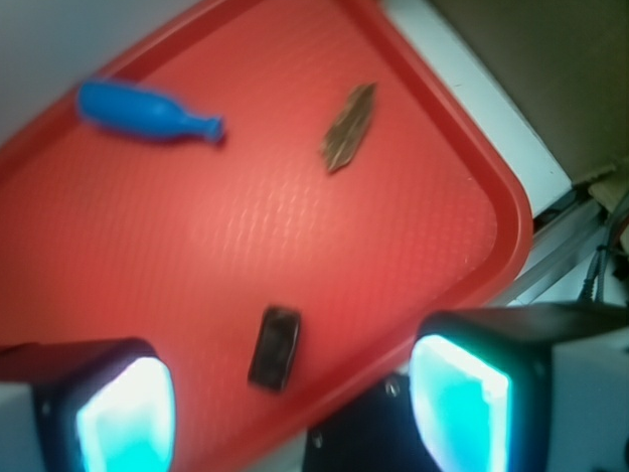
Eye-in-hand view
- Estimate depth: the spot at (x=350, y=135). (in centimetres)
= 24.0
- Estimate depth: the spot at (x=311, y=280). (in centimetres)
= 23.4
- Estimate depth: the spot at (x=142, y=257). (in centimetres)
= 23.4
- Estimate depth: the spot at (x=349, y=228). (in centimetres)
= 23.9
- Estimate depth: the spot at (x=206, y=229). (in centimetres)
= 23.7
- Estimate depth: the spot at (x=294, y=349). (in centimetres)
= 18.9
